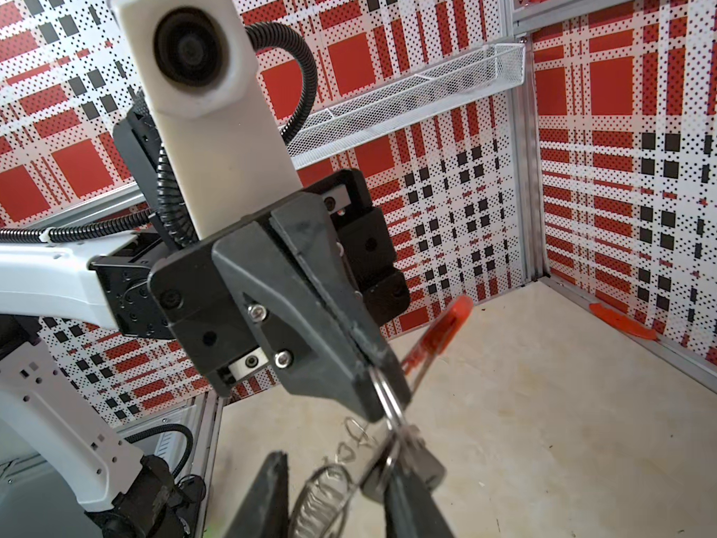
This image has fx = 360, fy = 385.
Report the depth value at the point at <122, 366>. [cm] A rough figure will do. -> 71 centimeters
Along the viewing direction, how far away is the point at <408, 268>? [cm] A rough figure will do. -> 78 centimeters
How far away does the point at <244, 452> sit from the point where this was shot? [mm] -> 596 millimeters
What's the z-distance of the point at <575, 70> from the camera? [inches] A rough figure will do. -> 23 inches
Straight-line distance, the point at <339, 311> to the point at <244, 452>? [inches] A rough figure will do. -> 24 inches
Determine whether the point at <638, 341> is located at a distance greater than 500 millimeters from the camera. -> Yes
